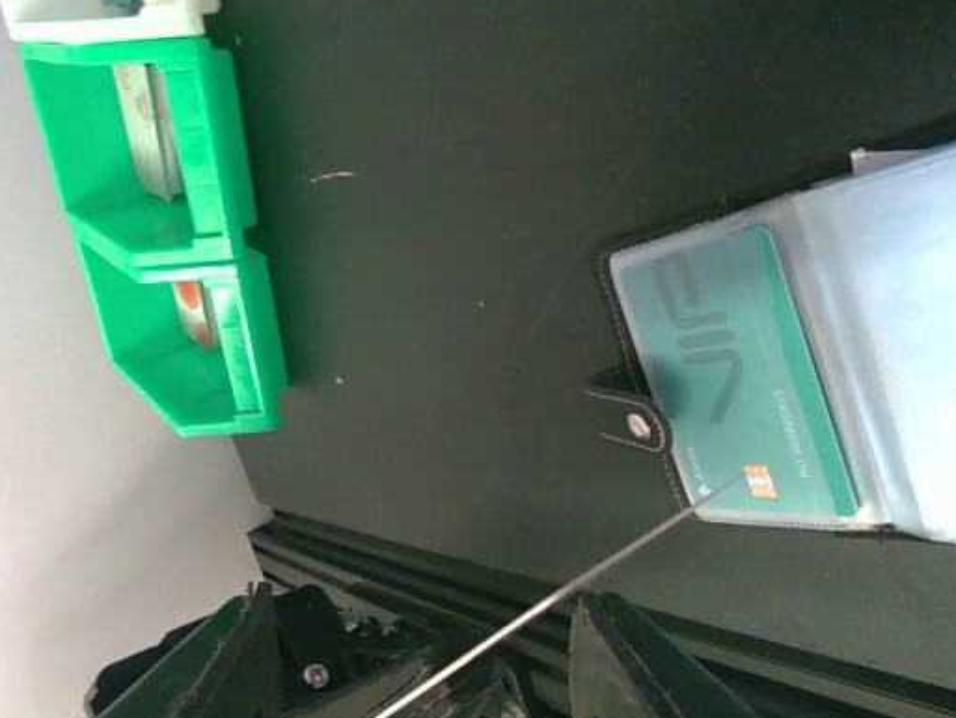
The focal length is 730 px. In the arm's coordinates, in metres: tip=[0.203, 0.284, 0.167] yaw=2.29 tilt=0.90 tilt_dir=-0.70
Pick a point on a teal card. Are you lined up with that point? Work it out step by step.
Teal card: at (744, 383)
Where the gripper would land, going straight down: (909, 301)
Offset right in the picture ~ -0.032 m
Offset up in the picture ~ -0.040 m
Picture right, in the arm's axes = (cos(yaw), sin(yaw)) = (cos(2.29), sin(2.29)) = (-0.659, 0.752)
Picture up, in the arm's axes = (-sin(yaw), cos(yaw)) = (-0.752, -0.659)
Move = offset right * picture right + offset up * picture up = -0.032 * (-0.659, 0.752) + (-0.040) * (-0.752, -0.659) = (0.051, 0.002) m
Target = tip + move = (0.203, 0.284) + (0.051, 0.002) = (0.254, 0.286) m
Length of the move = sqrt(0.051**2 + 0.002**2) = 0.051 m
Lined up (within 0.02 m)? 0.051 >= 0.02, so no
